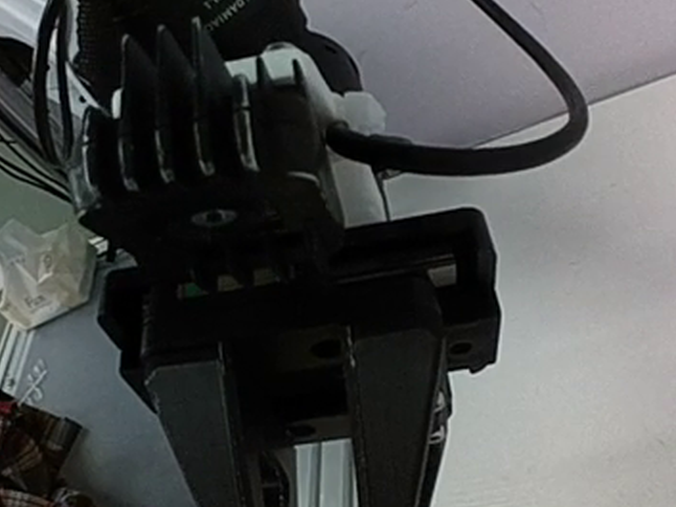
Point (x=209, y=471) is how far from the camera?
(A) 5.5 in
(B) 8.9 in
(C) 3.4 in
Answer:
(A)
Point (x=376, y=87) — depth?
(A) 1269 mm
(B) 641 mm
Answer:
(B)
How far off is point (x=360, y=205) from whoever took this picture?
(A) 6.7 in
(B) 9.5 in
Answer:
(A)
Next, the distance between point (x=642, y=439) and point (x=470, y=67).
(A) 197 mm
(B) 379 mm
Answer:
(B)
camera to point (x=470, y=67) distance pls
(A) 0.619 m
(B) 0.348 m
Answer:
(A)
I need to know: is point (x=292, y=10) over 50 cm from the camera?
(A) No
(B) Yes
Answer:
(A)
